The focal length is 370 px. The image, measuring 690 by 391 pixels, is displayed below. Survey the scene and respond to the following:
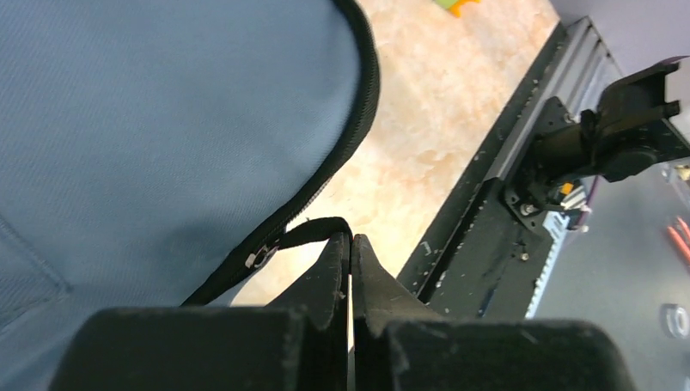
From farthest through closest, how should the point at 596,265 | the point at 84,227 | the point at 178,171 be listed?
the point at 596,265
the point at 178,171
the point at 84,227

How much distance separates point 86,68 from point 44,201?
59 millimetres

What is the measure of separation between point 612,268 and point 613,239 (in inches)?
1.69

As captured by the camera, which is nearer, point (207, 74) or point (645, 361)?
point (207, 74)

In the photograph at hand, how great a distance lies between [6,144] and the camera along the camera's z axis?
0.139 metres

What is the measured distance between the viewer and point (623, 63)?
1.996 feet

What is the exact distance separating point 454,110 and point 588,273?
28.2cm

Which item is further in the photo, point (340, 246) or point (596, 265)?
point (596, 265)

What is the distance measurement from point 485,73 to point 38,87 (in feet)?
1.383

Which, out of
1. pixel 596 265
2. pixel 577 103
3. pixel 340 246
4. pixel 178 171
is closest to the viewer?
pixel 340 246

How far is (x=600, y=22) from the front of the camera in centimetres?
58.4

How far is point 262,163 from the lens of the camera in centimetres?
18.7

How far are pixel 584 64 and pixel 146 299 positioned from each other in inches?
25.80

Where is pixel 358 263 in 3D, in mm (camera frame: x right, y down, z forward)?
(4, 20, 107)

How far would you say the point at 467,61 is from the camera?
425 mm

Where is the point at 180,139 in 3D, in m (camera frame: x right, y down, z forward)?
(-0.076, -0.026, 0.173)

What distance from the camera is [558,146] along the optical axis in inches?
16.27

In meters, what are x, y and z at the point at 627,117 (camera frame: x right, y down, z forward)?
(0.259, -0.072, 0.333)

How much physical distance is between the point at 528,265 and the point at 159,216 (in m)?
0.380

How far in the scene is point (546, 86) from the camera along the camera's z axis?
19.74 inches

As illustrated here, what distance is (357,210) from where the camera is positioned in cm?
31.6

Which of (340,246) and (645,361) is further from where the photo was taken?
(645,361)

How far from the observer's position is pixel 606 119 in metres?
0.354
